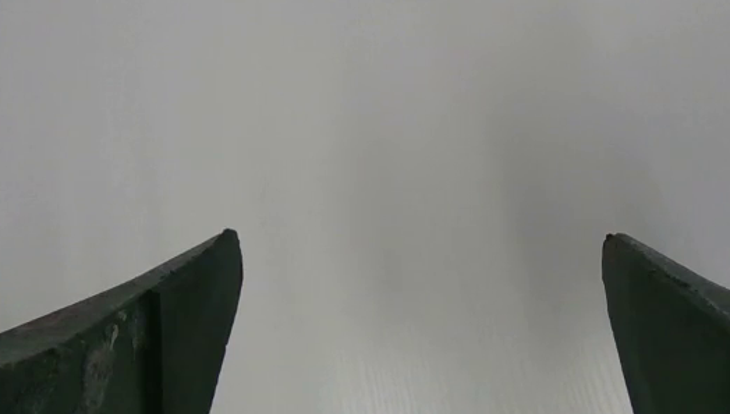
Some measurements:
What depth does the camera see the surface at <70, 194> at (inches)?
I'd estimate 17.6 inches.

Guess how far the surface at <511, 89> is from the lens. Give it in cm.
The depth is 27.6 centimeters.

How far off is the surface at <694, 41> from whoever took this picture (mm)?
The camera is 233 millimeters from the surface at <694, 41>.

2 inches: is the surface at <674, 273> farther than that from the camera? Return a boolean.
True

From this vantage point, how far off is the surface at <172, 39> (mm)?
407 millimeters, roughly.

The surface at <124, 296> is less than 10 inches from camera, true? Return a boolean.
True

